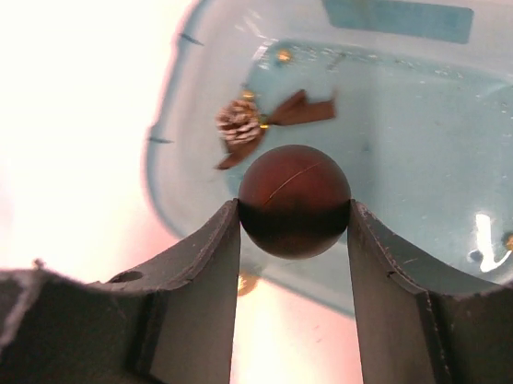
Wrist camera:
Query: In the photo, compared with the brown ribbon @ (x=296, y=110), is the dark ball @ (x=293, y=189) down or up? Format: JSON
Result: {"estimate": "down"}
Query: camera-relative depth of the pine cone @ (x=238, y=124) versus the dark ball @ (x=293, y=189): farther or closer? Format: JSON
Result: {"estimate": "farther"}
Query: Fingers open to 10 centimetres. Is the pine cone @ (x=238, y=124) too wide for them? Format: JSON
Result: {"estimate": false}
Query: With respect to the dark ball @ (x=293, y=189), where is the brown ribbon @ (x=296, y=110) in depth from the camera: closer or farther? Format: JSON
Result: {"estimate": "farther"}
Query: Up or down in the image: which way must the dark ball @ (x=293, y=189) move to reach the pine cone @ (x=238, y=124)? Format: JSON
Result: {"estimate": "up"}
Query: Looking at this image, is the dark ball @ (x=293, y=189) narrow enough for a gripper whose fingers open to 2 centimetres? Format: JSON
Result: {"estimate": false}
